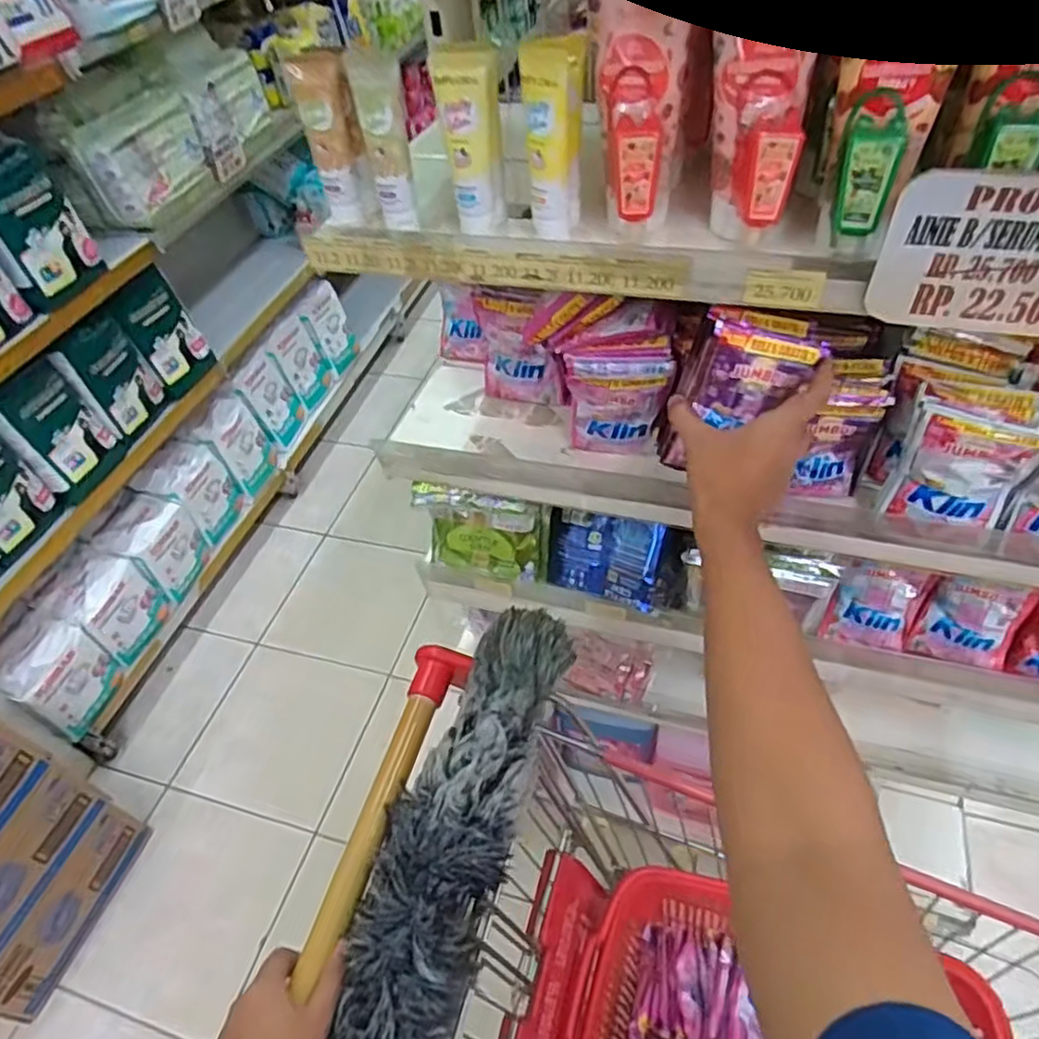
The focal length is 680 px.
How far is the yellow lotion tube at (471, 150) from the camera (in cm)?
50.9
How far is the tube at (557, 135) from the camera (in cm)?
49.4
